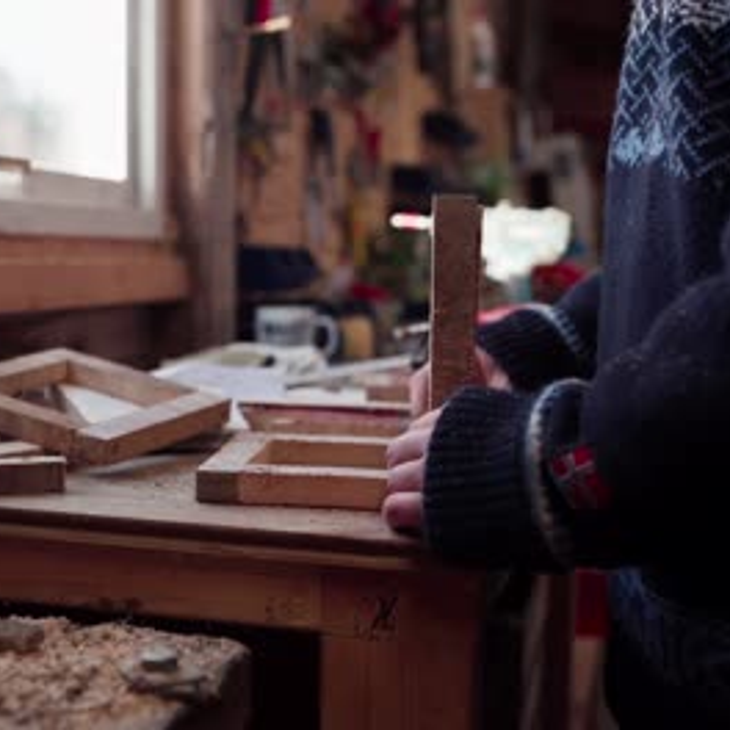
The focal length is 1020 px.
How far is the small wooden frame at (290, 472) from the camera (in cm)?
80.1
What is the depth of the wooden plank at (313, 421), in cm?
112.9
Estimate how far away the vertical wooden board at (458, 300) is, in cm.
79.8
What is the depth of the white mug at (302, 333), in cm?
181.4
